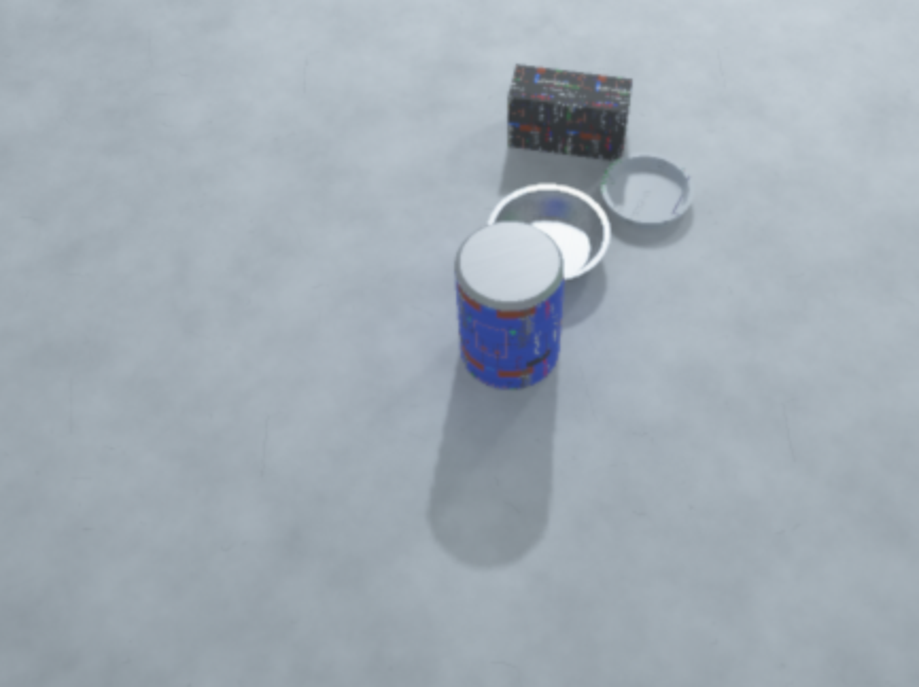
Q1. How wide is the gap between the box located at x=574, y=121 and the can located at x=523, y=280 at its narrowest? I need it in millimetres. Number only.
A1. 163

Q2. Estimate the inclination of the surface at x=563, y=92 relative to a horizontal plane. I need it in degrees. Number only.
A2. 0

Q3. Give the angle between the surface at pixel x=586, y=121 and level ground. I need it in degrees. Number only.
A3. 90

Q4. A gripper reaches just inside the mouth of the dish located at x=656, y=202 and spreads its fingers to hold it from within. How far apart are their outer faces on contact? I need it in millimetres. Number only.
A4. 67

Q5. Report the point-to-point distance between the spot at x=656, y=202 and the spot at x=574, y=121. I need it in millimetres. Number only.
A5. 94

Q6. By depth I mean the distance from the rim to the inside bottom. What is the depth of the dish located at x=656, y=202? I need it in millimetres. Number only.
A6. 11

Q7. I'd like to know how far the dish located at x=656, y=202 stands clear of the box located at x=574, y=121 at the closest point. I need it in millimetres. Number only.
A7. 6

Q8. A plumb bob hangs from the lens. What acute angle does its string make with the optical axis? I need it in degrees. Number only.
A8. 33

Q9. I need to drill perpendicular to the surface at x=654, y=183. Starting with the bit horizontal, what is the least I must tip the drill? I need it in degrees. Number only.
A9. 89

